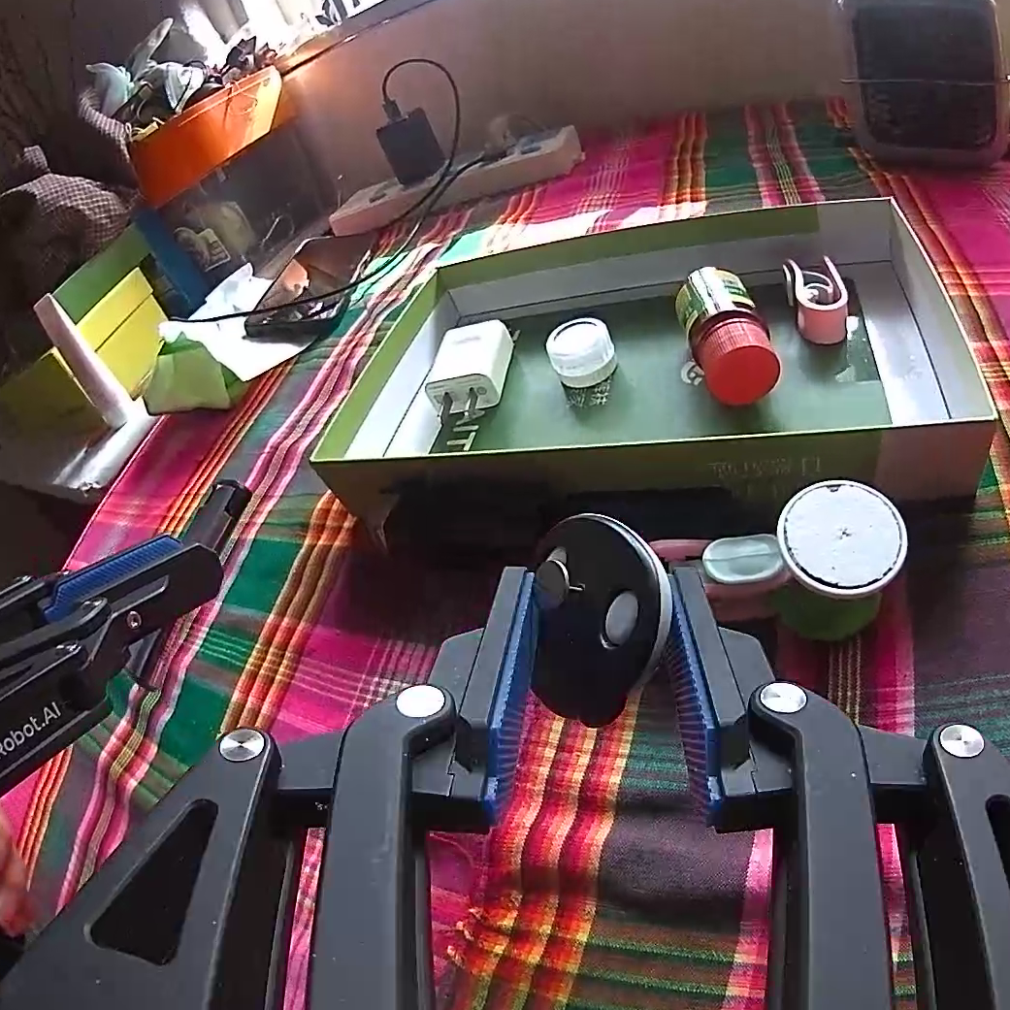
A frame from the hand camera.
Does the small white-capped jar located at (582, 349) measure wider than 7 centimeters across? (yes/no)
no

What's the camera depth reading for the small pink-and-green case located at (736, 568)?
The small pink-and-green case located at (736, 568) has a depth from the camera of 15.4 centimeters.

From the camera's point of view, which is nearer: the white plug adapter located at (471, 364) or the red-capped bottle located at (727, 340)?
For the white plug adapter located at (471, 364) versus the red-capped bottle located at (727, 340), closer to the camera is the red-capped bottle.

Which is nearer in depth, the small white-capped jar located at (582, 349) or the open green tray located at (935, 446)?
Of the small white-capped jar located at (582, 349) and the open green tray located at (935, 446), the lower depth value goes to the open green tray.

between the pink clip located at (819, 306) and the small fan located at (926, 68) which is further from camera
For the pink clip located at (819, 306) versus the small fan located at (926, 68), the deeper object is the small fan.

